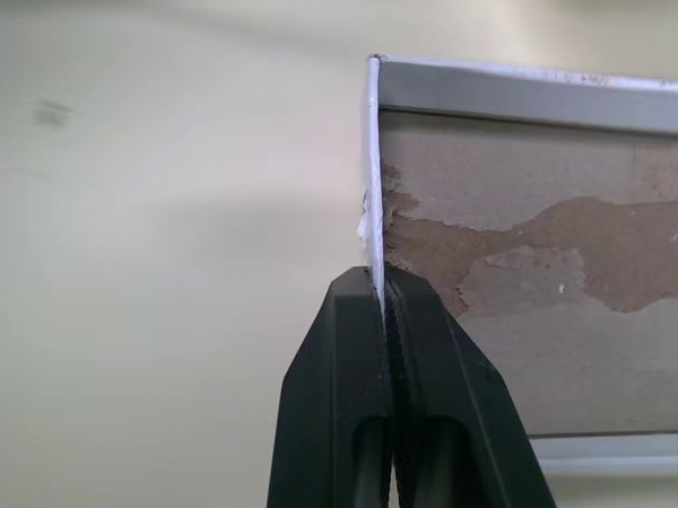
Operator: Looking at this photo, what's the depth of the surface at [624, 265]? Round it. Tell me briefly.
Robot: In this image, the depth of the surface at [624, 265] is roughly 12 cm.
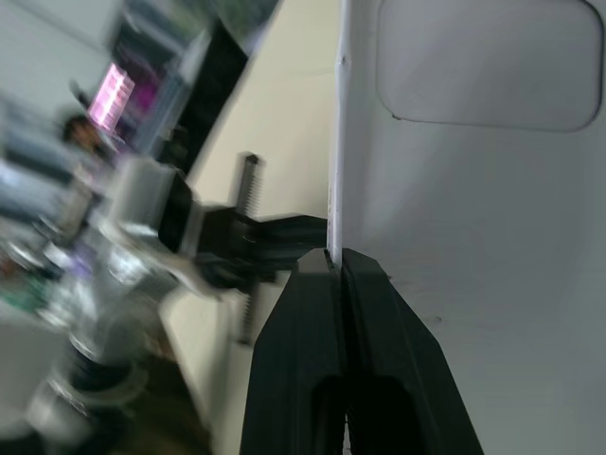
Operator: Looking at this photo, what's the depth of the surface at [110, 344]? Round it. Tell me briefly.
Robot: In this image, the depth of the surface at [110, 344] is roughly 29 cm.
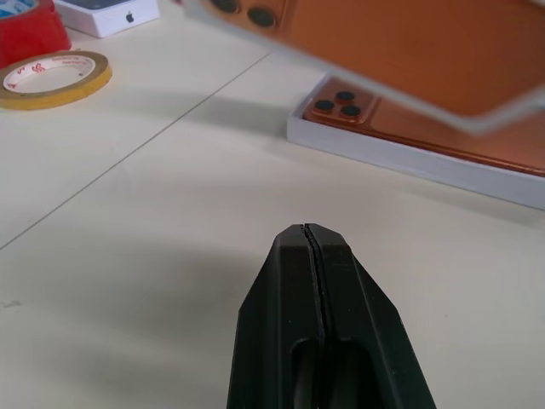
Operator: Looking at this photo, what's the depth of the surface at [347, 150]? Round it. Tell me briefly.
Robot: In this image, the depth of the surface at [347, 150] is roughly 23 cm.
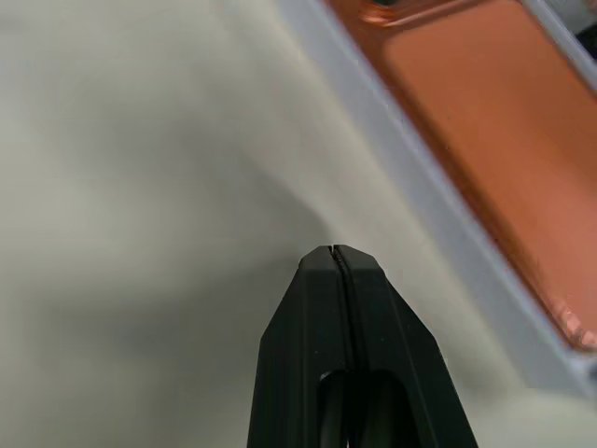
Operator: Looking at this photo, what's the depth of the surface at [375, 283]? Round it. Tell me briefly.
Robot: In this image, the depth of the surface at [375, 283] is roughly 7 cm.
